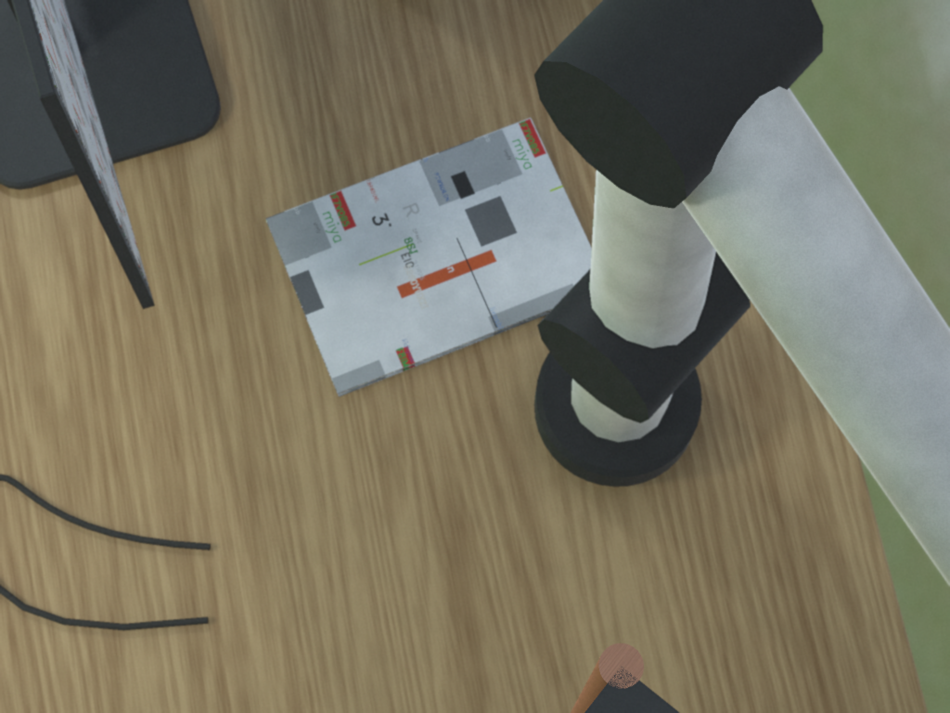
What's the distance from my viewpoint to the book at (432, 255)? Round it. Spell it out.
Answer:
four feet
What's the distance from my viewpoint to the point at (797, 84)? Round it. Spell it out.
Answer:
six feet
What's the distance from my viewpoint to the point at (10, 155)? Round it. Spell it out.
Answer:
four feet
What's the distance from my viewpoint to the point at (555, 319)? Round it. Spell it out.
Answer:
three feet
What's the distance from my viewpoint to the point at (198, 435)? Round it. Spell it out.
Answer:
four feet
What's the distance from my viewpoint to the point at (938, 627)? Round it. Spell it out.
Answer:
six feet
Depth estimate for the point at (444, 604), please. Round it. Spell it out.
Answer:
four feet
